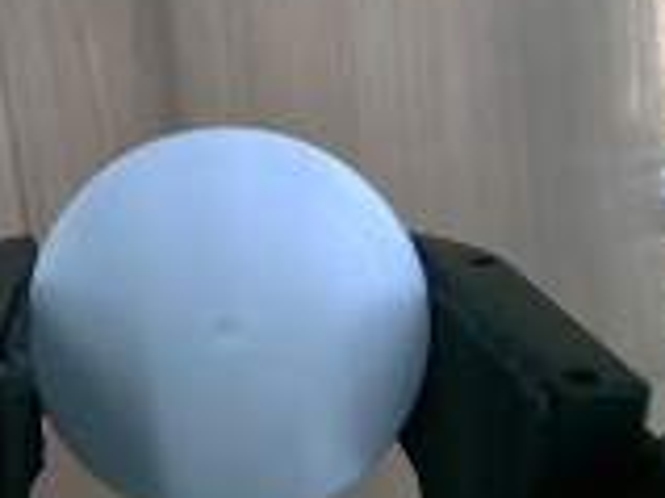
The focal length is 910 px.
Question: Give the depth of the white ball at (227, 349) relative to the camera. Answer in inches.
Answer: 3.4

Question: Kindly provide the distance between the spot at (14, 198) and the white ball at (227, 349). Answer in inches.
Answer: 3.0

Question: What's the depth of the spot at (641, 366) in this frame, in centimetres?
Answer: 16.2

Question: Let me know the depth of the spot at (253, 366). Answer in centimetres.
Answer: 8.7

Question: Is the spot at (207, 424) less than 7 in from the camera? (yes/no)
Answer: yes

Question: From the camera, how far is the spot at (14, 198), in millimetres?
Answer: 147

